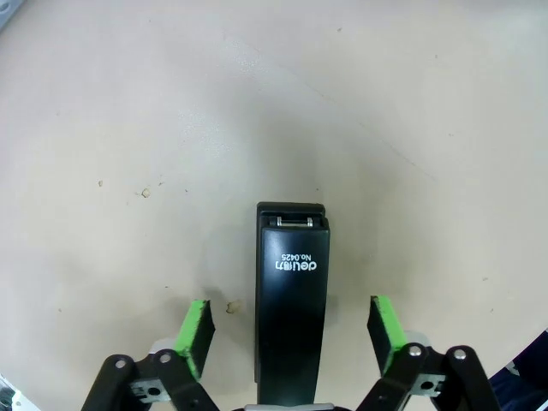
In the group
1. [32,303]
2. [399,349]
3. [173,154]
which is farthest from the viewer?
[32,303]

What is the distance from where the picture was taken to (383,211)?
15.1cm

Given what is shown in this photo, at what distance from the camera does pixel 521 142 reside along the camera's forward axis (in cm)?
14.0

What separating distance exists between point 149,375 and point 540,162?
240 millimetres

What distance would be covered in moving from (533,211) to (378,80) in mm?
138

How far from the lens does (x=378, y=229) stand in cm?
15.4

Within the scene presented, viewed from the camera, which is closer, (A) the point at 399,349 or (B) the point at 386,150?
(A) the point at 399,349

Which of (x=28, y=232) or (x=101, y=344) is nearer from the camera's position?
(x=28, y=232)

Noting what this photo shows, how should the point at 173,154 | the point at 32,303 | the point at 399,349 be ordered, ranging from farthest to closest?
1. the point at 32,303
2. the point at 173,154
3. the point at 399,349

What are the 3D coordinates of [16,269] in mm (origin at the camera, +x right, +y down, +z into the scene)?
(-177, 39, 158)

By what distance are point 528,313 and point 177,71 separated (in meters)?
0.30

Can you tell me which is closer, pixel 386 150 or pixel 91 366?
pixel 386 150

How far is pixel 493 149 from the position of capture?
0.14 metres

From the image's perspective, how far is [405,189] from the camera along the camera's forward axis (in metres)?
0.15

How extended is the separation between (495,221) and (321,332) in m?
0.12

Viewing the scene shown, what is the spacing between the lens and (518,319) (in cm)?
18.2

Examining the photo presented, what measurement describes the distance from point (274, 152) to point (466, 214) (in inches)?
4.45

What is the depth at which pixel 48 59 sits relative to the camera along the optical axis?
0.12 metres

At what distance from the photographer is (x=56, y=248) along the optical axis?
6.07 inches

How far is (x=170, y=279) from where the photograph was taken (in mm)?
161

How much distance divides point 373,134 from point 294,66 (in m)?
0.05

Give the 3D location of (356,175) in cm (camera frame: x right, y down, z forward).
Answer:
(4.0, -1.8, 14.5)

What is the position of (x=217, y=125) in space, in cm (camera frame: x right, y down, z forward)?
(-2.6, -4.0, 13.7)
